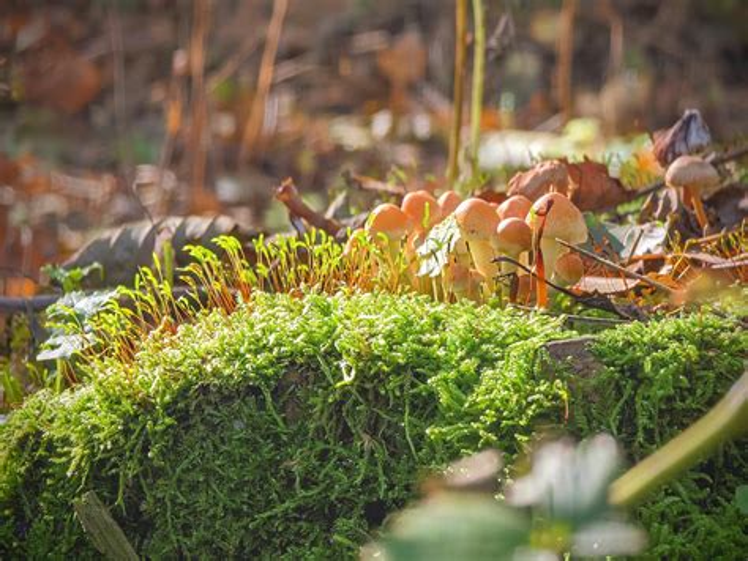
From where the picture was taken, the brown stem located at (616,267) is about 40.2 centimeters away.
Along the camera's viewing axis, the thin twig located at (584,298) is 42.1 centimeters out.
From the lens, the fallen leaf located at (149,243) is about 53.7 centimeters away.
Measured from the camera, the closer of the mushroom cluster located at (485,241) and the point at (106,249) is the mushroom cluster located at (485,241).
From where the picture was taken, the small mushroom located at (549,230) is about 40.6 centimeters away.
The distance separating the thin twig located at (584,298) and the mushroom cluster located at (485,241) is roughly 3.4 centimeters.
The z-distance from the camera to the point at (234,426) is 39.3 centimeters.
